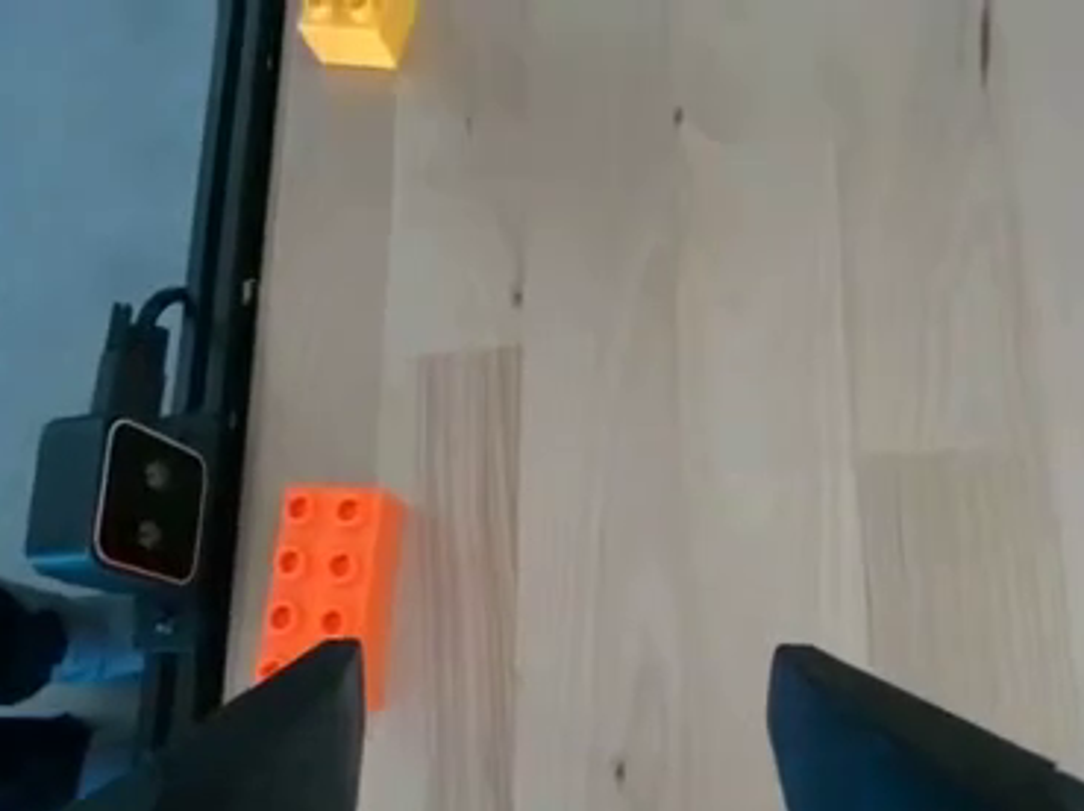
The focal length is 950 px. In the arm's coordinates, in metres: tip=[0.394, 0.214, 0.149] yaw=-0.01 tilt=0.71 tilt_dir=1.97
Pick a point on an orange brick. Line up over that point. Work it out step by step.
Orange brick: pixel (327, 577)
Where the gripper would land: (715, 753)
Error right in the image ≈ -0.102 m
Error up in the image ≈ 0.049 m
Image right, in the arm's axes = (cos(yaw), sin(yaw)) = (cos(-0.01), sin(-0.01)) = (1.000, -0.010)
Image up, in the arm's axes = (-sin(yaw), cos(yaw)) = (0.010, 1.000)
Move = error right * image right + error up * image up = -0.102 * (1.000, -0.010) + 0.049 * (0.010, 1.000) = (-0.102, 0.050) m
Target = tip + move = (0.394, 0.214) + (-0.102, 0.050) = (0.292, 0.264) m
Distance to move = sqrt((-0.102)^2 + 0.050^2) = 0.114 m
Lined up already (within 0.02 m)? 0.114 >= 0.02, so no
